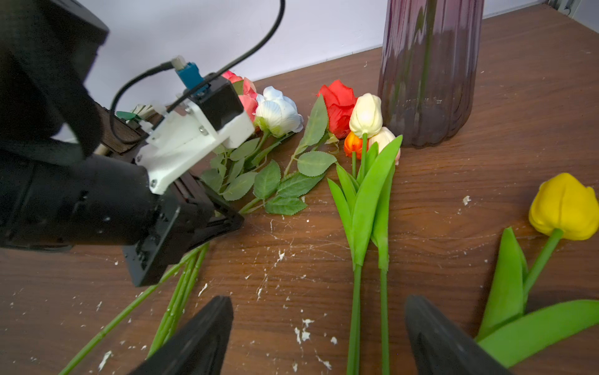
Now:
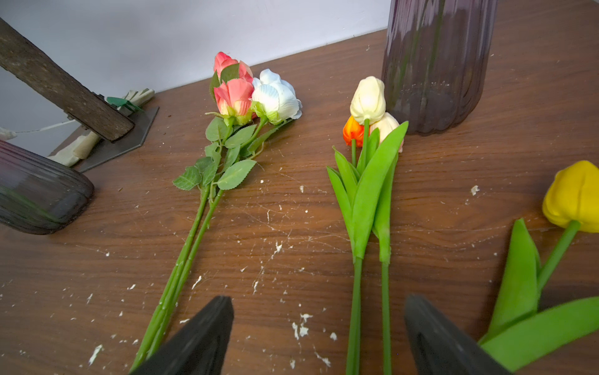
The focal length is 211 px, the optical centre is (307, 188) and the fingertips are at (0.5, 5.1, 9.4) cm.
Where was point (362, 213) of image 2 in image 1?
[361, 222]
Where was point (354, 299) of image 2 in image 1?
[354, 303]
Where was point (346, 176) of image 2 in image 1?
[346, 186]
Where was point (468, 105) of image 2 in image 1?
[459, 120]
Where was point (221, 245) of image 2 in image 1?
[227, 253]
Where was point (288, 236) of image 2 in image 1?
[291, 244]
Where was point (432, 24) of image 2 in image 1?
[422, 43]
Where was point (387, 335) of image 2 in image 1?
[385, 337]
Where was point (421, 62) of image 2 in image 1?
[413, 79]
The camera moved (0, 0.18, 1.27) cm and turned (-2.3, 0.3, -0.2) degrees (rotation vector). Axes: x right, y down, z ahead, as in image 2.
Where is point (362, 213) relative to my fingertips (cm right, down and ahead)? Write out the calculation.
Same point in image 1: (361, 222)
Lens distortion: small
Without the rotation = (361, 222) rotated by (2.3, -0.3, 0.2) degrees = (359, 214)
Disparity in x = 359 − 362 = -3 px, too small to triangulate
Depth ≈ 17.6 cm
Right of the camera ≈ 4.5 cm
Down from the camera ≈ 1.9 cm
From the fingertips = (right, down, depth) − fingertips = (4.5, 1.9, 17.6) − (0.5, 5.1, 9.4) = (4.0, -3.2, 8.2) cm
Would closing now pinch that exact spot? no
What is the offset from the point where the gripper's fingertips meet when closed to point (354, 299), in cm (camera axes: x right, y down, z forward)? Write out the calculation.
Same point in image 1: (354, 303)
Lens distortion: small
Without the rotation = (354, 303) rotated by (2.3, -0.3, 0.2) degrees = (352, 292)
Disparity in y = 292 − 299 = -7 px, too small to triangulate
Depth ≈ 15.6 cm
Right of the camera ≈ 3.4 cm
Down from the camera ≈ 7.7 cm
From the fingertips = (right, down, depth) − fingertips = (3.4, 7.7, 15.6) − (0.5, 5.1, 9.4) = (2.9, 2.6, 6.2) cm
Would closing now pinch that exact spot? no
